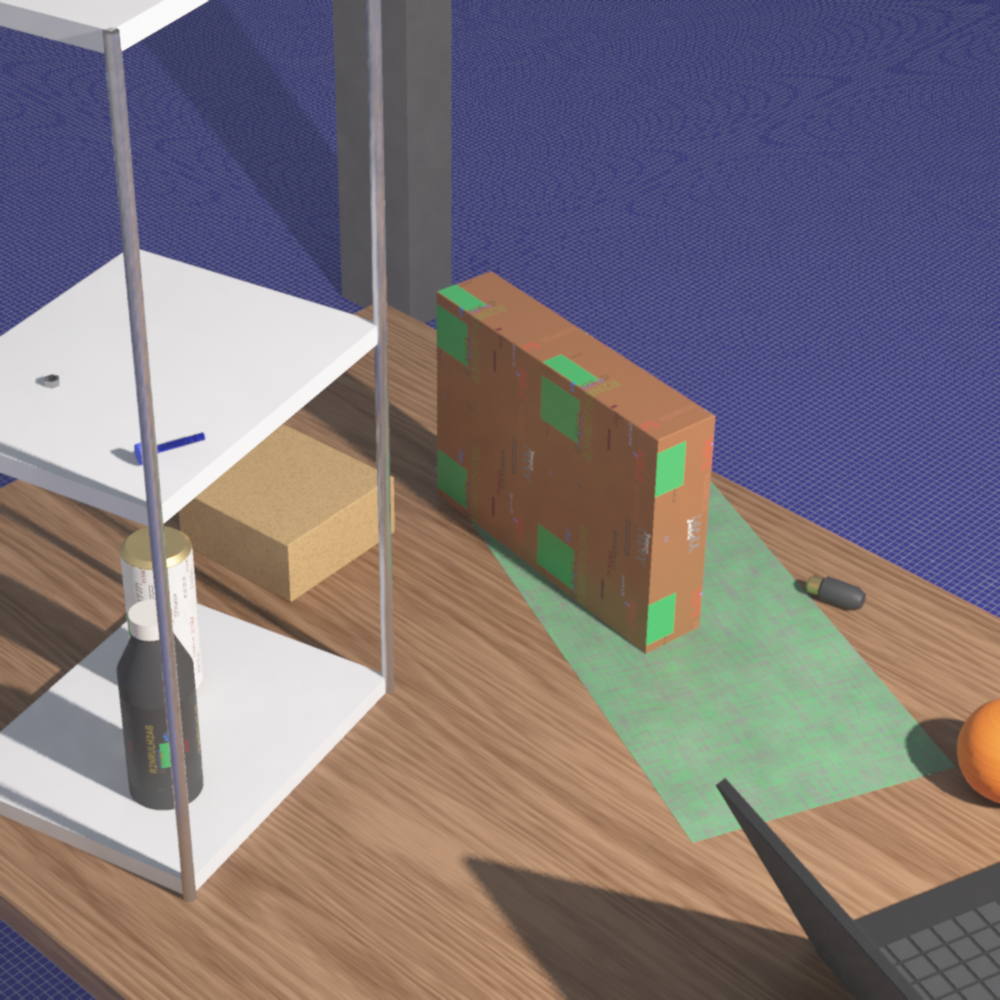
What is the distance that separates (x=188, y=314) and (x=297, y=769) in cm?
34.8

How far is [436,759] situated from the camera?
1760mm

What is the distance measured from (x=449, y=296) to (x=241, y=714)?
0.393 meters

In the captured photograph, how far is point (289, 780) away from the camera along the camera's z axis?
1.721 meters

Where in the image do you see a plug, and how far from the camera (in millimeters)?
(836, 592), 1908 millimeters

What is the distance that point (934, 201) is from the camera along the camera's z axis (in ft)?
13.509

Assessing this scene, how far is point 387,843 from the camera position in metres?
1.684

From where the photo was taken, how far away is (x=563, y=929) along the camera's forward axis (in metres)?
1.615

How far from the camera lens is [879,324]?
148.26 inches

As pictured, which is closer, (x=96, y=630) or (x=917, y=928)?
(x=917, y=928)

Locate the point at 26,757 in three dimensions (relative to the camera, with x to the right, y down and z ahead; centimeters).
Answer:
(-35.2, 19.2, 173.5)

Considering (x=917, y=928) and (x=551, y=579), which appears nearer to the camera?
(x=917, y=928)

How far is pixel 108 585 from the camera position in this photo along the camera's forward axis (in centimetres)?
193.3

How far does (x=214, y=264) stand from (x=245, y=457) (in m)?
1.967

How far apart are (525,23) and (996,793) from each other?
3.275 m

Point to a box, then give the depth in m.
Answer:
[573,459], 1.850 m

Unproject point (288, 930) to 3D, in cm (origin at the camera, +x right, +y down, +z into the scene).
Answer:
(-14.6, 29.8, 161.2)

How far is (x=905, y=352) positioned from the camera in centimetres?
369.5

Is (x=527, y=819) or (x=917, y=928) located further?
(x=527, y=819)
